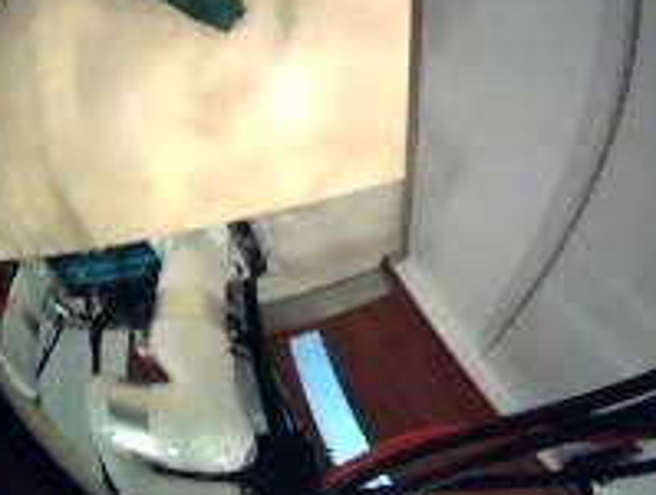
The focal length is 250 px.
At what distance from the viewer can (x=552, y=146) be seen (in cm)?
44.6

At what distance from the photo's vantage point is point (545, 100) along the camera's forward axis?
1.296ft

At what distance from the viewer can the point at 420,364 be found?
1.366 metres

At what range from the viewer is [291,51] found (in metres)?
0.204

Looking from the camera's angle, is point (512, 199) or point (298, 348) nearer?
point (512, 199)

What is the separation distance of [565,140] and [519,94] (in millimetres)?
192

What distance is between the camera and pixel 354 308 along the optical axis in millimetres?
1758

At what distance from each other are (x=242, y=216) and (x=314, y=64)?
0.218 meters

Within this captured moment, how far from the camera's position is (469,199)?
88.6cm

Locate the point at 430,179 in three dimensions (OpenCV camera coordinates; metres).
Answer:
(0.495, -0.308, 1.109)

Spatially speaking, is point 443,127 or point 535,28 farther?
point 443,127

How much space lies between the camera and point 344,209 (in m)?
1.351

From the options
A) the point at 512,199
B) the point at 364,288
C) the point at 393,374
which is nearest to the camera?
the point at 512,199

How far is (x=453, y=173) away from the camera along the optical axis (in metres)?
0.919

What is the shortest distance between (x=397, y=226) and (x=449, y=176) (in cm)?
66.6

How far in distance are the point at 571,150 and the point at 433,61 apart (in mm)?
644

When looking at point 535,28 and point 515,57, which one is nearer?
point 535,28

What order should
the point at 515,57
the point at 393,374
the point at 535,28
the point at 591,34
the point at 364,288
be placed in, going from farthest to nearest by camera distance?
the point at 364,288 → the point at 393,374 → the point at 515,57 → the point at 535,28 → the point at 591,34

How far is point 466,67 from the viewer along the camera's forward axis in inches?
23.09

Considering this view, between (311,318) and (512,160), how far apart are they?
152.0cm

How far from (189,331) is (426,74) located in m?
1.098

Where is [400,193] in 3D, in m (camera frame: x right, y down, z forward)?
(0.415, -0.299, 1.373)

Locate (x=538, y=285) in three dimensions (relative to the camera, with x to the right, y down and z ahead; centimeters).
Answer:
(68.6, 19.2, 68.6)
